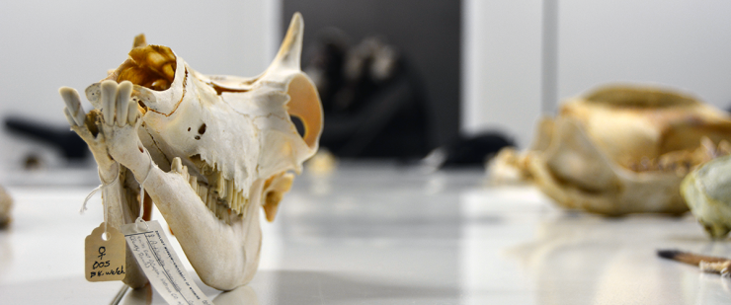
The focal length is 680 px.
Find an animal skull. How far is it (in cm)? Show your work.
Pixel: (201, 148)
Edges: (60, 91), (291, 180)
Size in the image = sqrt((291 - 60)^2 + (180 - 91)^2) = 248 px
Real size: about 14.8 cm
Distance = focal length * real size / size in the image = 680 * 14.8 / 248 = 40.6 cm
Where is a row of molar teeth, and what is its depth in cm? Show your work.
Pixel: (215, 192)
Edges: (172, 163), (244, 212)
Size in the image = sqrt((244 - 172)^2 + (212 - 163)^2) = 87 px
Real size: about 5.3 cm
Distance = focal length * real size / size in the image = 680 * 5.3 / 87 = 41.4 cm
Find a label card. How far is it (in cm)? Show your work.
Pixel: (105, 255)
Edges: (103, 222), (104, 280)
Size in the image = sqrt((104 - 103)^2 + (280 - 222)^2) = 58 px
Real size: about 3.2 cm
Distance = focal length * real size / size in the image = 680 * 3.2 / 58 = 37.5 cm
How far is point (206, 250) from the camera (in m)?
0.389
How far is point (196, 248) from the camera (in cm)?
38.7
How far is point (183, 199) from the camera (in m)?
0.372
